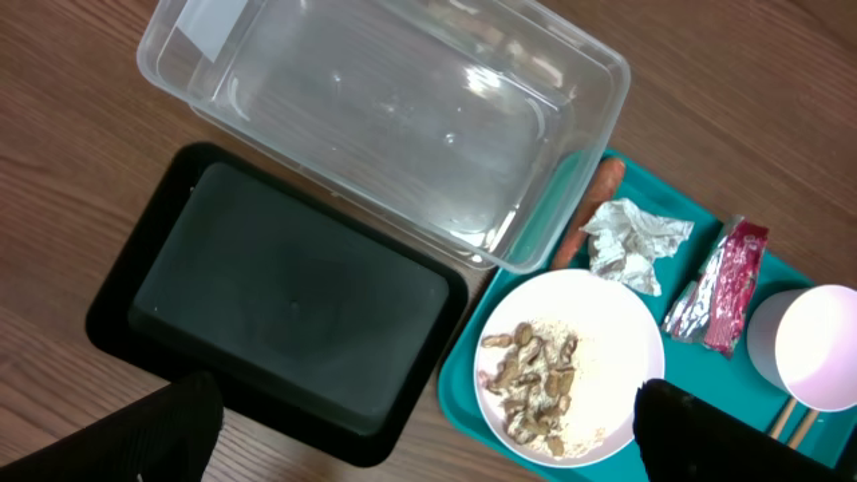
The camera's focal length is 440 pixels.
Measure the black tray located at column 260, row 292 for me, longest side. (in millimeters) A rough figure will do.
285
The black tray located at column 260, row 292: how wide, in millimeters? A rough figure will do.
196
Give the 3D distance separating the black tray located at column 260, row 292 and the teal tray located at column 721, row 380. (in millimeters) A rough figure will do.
466
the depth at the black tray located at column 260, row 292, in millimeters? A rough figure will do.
387
